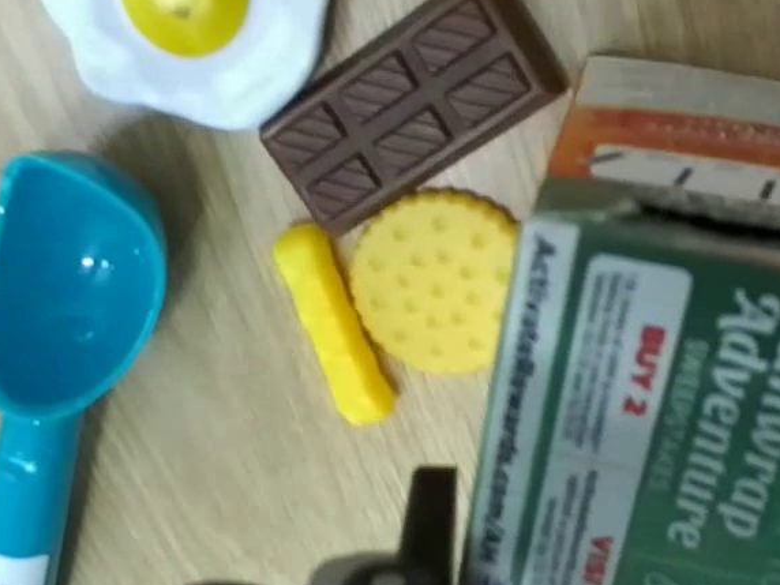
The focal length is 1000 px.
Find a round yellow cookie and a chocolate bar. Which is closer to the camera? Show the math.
Round yellow cookie: pixel (431, 262), depth ≈ 24.3 cm
Chocolate bar: pixel (456, 71), depth ≈ 22.0 cm
Comparison: 22.0 < 24.3
Closer: chocolate bar
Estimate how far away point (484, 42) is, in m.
0.22
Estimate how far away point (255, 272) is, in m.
0.26
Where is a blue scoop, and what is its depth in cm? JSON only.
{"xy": [74, 282], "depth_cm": 25.3}
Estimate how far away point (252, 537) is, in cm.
30.1
